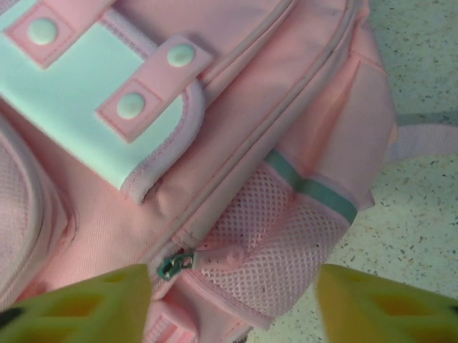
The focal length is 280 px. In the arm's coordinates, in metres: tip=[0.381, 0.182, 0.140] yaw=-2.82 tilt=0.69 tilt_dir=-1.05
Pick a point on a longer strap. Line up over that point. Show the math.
Longer strap: at (418, 139)
Where the gripper would land: (247, 266)
Offset right in the image ~ 0.120 m
Offset up in the image ~ 0.082 m
Image right, in the arm's axes = (cos(yaw), sin(yaw)) = (cos(-2.82), sin(-2.82)) = (-0.949, -0.316)
Image up, in the arm's axes = (-sin(yaw), cos(yaw)) = (0.316, -0.949)
Move = offset right * image right + offset up * image up = 0.120 * (-0.949, -0.316) + 0.082 * (0.316, -0.949) = (-0.088, -0.116) m
Goal = tip + move = (0.381, 0.182) + (-0.088, -0.116) = (0.293, 0.066) m
Distance to move = sqrt((-0.088)**2 + (-0.116)**2) = 0.146 m
Lined up before moving (within 0.02 m)? 0.146 >= 0.02, so no
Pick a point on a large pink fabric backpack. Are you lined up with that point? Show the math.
Large pink fabric backpack: at (202, 141)
Where the gripper would land: (247, 266)
Offset right in the image ~ -0.017 m
Offset up in the image ~ 0.056 m
Image right, in the arm's axes = (cos(yaw), sin(yaw)) = (cos(-2.82), sin(-2.82)) = (-0.949, -0.316)
Image up, in the arm's axes = (-sin(yaw), cos(yaw)) = (0.316, -0.949)
Move = offset right * image right + offset up * image up = -0.017 * (-0.949, -0.316) + 0.056 * (0.316, -0.949) = (0.034, -0.048) m
Goal = tip + move = (0.381, 0.182) + (0.034, -0.048) = (0.415, 0.134) m
Distance to move = sqrt(0.034**2 + (-0.048)**2) = 0.059 m
Lined up (within 0.02 m)? 0.059 >= 0.02, so no
